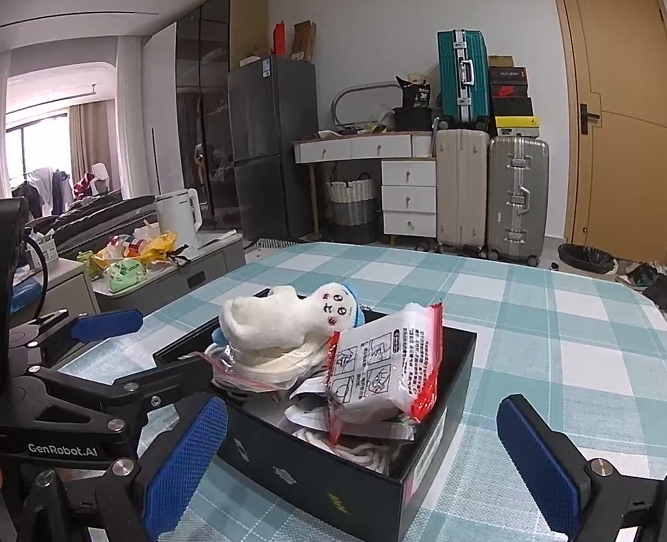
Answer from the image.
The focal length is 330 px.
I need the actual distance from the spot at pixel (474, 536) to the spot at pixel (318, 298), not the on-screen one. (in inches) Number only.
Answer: 6.6
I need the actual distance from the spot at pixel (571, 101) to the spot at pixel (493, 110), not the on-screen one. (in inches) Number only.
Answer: 25.7
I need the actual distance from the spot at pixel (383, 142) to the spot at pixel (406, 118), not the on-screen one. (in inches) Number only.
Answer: 8.4
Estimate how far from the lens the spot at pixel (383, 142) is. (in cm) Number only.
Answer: 187.4
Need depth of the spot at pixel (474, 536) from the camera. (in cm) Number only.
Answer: 12.1
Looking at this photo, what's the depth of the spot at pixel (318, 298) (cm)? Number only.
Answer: 20.1
